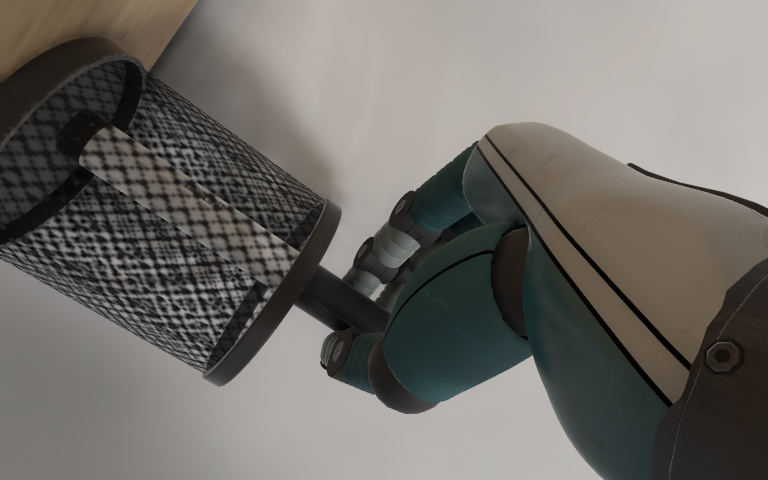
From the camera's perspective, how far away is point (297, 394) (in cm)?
25.4

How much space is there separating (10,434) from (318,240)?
0.209m

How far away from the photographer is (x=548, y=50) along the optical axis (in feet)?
0.777

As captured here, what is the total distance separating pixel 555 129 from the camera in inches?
4.76

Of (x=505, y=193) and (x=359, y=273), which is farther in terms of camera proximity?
(x=359, y=273)

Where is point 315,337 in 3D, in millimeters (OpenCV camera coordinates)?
(-37, 52, 249)

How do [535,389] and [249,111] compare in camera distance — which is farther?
[535,389]

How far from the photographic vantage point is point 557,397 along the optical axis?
0.073 meters

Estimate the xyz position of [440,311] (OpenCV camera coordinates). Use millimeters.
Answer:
(12, 15, 95)

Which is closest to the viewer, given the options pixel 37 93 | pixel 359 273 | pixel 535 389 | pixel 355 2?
pixel 37 93

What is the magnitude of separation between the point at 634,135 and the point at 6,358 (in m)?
0.342

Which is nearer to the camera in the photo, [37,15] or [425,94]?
[37,15]

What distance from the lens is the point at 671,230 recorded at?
64mm

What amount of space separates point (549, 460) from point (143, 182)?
28.1cm

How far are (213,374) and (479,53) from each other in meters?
0.189

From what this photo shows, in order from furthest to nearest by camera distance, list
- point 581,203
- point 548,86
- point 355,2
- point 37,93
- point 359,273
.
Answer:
1. point 548,86
2. point 355,2
3. point 359,273
4. point 37,93
5. point 581,203

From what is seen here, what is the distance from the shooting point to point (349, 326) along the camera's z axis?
0.170 meters

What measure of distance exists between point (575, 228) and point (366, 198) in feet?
0.553

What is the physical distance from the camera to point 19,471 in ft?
0.781

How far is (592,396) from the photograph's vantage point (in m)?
0.064

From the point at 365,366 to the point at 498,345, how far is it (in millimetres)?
49

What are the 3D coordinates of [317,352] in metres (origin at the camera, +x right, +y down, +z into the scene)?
(-0.036, 0.061, 0.251)

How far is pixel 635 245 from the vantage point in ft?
0.215
